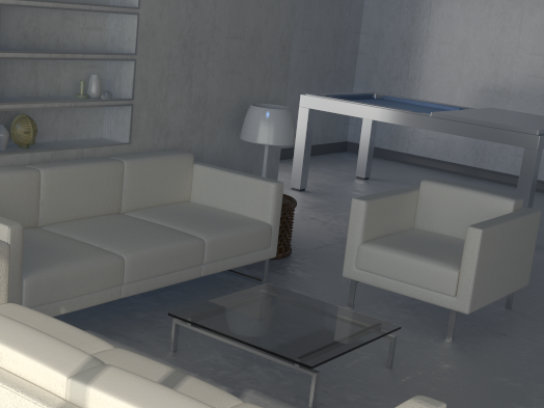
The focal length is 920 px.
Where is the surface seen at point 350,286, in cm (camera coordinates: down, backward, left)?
(44, -497, -42)

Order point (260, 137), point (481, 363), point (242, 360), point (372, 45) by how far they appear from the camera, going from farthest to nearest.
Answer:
point (372, 45) > point (260, 137) > point (481, 363) > point (242, 360)

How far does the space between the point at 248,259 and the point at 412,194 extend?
3.36 feet

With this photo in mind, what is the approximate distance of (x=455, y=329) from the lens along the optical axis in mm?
4800

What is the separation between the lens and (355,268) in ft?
16.2

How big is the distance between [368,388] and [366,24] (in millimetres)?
6744

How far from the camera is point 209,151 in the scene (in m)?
5.86

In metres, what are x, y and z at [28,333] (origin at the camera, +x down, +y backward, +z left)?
(0.34, -2.40, 0.64)

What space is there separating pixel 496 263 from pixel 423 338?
552 mm

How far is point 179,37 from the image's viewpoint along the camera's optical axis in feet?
17.8

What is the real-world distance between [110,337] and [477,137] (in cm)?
369

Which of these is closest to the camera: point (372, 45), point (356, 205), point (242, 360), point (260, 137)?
point (242, 360)

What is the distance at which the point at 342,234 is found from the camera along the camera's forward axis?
21.6ft

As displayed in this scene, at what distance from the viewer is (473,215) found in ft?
16.8

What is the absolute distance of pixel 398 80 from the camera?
9908mm

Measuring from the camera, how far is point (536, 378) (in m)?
4.25

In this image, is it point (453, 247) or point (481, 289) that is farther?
point (453, 247)

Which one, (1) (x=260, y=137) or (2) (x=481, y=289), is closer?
(2) (x=481, y=289)

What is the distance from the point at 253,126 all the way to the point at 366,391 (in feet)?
7.23

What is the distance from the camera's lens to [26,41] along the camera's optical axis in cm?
481

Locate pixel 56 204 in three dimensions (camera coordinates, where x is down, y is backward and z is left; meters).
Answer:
(0.00, -4.61, 1.08)

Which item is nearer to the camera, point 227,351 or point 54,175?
point 227,351

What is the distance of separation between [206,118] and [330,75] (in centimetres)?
426
